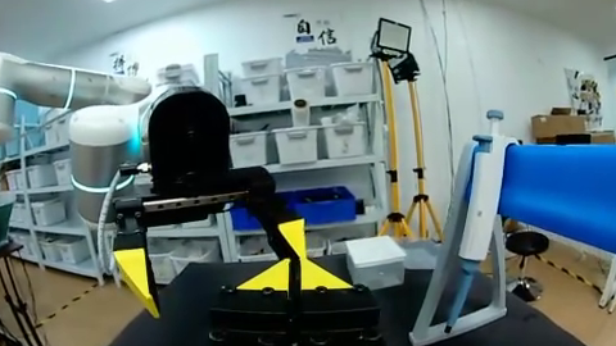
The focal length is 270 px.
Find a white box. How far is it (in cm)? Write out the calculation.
Position in the image: (295, 141)
Opposite edges: (277, 147), (316, 144)
Size in pixels = √((316 - 277)² + (147 - 144)²) = 39 px
True size ≈ 24.7 cm
Distance = focal length · true size / size in pixels = 270 · 24.7 / 39 = 171.0 cm
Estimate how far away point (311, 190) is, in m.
2.308
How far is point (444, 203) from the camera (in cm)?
233.4
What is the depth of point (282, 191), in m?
2.387
